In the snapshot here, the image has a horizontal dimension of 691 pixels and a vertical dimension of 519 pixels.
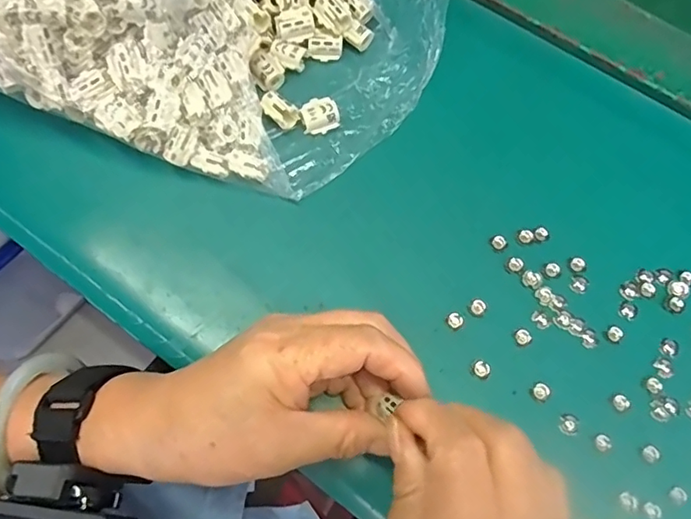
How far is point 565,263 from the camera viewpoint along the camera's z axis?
0.986 ft

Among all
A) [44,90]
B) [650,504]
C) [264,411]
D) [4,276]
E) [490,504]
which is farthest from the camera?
[4,276]

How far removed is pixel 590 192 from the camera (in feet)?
1.043

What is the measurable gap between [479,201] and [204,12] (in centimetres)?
19.3

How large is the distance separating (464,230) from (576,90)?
0.403ft

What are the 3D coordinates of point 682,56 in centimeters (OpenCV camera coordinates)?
(21.2, -12.8, 34.1)

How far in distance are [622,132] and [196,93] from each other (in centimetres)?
25.6

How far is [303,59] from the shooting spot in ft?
1.120

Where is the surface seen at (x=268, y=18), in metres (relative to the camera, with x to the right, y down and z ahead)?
(-0.047, -0.147, 0.328)

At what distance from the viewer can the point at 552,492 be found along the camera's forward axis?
0.587 feet

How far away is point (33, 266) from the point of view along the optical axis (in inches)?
35.00

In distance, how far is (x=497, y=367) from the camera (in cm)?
28.1

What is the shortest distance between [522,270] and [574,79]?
13.6 centimetres

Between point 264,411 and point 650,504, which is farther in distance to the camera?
point 650,504

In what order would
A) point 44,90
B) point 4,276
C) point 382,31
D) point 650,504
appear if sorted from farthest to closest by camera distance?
point 4,276 > point 382,31 > point 44,90 > point 650,504

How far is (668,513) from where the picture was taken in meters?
0.257

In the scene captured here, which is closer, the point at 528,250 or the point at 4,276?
the point at 528,250

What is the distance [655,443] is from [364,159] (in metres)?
0.215

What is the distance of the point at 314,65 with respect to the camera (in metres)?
0.346

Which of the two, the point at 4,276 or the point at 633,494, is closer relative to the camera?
the point at 633,494

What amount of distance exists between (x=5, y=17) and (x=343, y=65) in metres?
0.186

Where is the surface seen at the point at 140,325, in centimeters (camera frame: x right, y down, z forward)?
(-11.0, 3.5, 28.5)

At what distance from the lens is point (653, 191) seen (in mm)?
321
